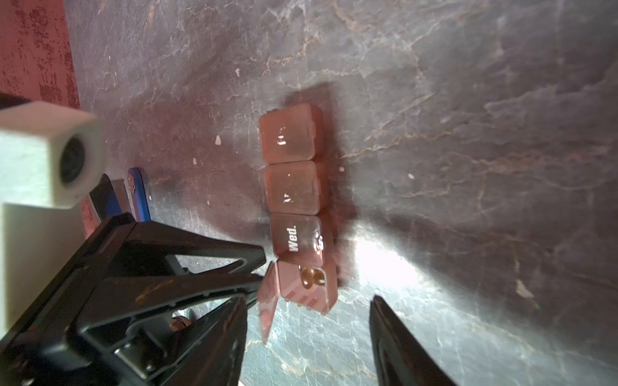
If you stretched a string from the surface at (x=448, y=326) straight to the surface at (x=308, y=44), how long would it be?
Answer: approx 16.5 centimeters
If you stretched a string from the surface at (x=126, y=321) straight to the surface at (x=424, y=266), how long would it be?
Answer: approx 14.6 centimeters
If you stretched a string from the surface at (x=241, y=114) straight to the surface at (x=560, y=364), how long would it be?
Answer: approx 21.6 centimeters
